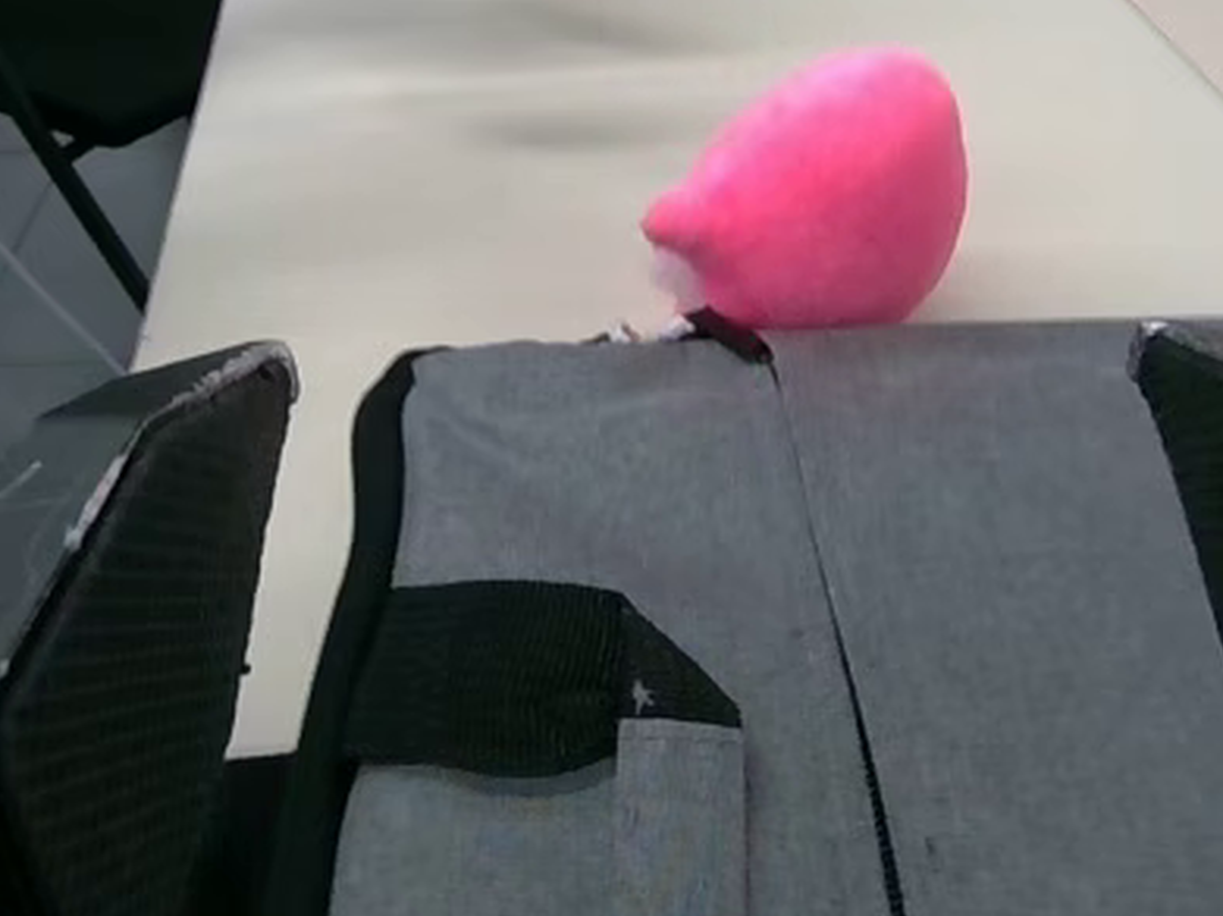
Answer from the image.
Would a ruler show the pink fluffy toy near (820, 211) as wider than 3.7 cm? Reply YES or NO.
YES
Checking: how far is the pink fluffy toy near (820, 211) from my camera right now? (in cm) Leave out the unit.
30.3
